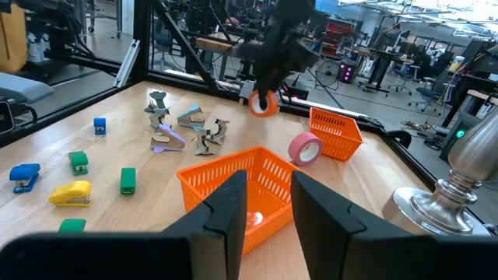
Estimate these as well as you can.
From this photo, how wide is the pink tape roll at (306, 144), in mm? 60 mm
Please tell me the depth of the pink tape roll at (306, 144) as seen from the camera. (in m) 0.450 m
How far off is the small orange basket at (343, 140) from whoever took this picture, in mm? 513 mm
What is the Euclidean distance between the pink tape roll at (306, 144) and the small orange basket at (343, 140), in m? 0.110 m
